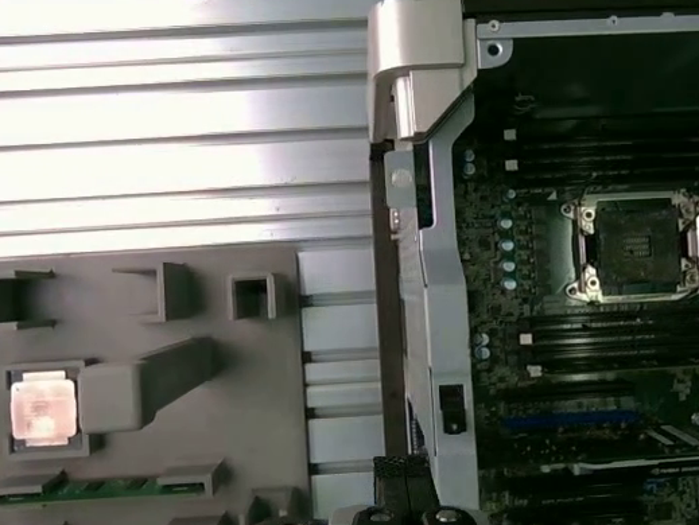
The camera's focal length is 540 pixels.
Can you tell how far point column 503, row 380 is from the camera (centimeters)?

I'd say 35.7 cm.

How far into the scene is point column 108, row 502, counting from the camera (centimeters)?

Looks like 37.3 cm.

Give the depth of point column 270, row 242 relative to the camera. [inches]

15.2 in or so.

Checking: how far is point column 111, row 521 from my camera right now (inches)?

Close to 14.7 in.

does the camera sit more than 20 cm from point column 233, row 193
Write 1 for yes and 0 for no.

1

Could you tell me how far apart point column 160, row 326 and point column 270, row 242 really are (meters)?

0.096 m

